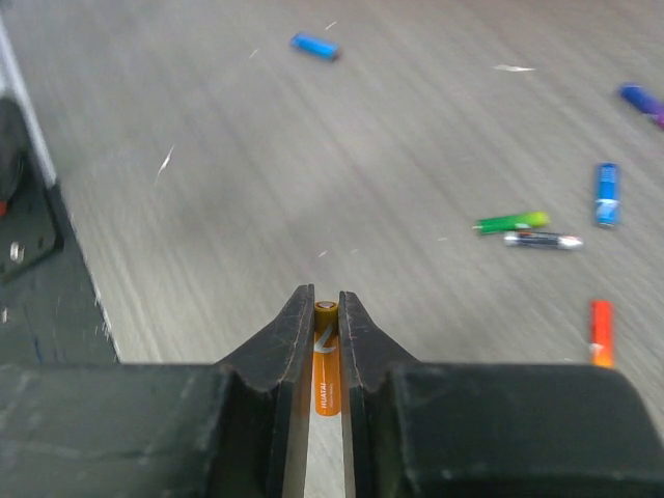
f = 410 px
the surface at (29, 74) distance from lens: 42 cm.
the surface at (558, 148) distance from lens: 28 cm.
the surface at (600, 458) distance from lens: 3 cm.
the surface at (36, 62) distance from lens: 43 cm.
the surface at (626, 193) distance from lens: 26 cm.
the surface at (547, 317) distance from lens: 25 cm.
